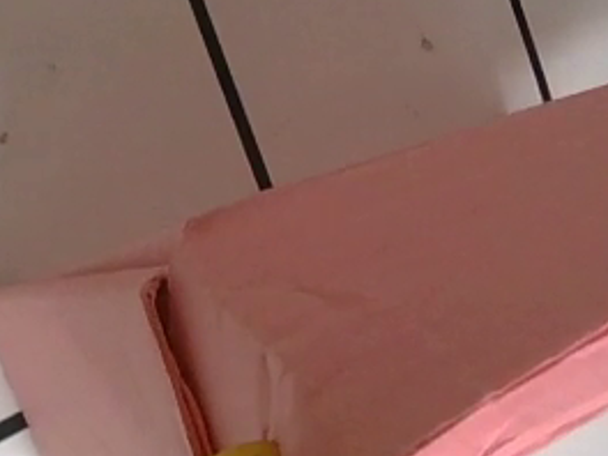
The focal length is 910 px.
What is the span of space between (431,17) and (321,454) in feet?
0.617

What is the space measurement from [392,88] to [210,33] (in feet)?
0.179

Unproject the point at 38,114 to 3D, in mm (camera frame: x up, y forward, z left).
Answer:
(25, 196, 58)

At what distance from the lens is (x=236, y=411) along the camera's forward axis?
0.352ft

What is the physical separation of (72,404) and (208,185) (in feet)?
0.232

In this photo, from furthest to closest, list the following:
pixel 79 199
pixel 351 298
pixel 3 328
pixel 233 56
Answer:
pixel 233 56 > pixel 79 199 > pixel 3 328 > pixel 351 298

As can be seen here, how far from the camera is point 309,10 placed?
0.232 metres

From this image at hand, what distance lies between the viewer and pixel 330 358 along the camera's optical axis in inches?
3.68

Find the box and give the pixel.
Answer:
(526, 268)

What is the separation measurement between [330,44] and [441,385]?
15.9 cm

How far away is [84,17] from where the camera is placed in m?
0.201

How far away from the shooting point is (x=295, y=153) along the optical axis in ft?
0.751

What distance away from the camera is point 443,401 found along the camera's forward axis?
8.7 cm

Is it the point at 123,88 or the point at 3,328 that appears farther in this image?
the point at 123,88

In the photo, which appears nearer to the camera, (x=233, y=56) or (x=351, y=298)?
(x=351, y=298)

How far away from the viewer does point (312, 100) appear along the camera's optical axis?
0.760 feet

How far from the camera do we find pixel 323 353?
9.4 centimetres

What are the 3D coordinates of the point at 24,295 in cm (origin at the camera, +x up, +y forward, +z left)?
(-1.2, 16.7, 5.2)
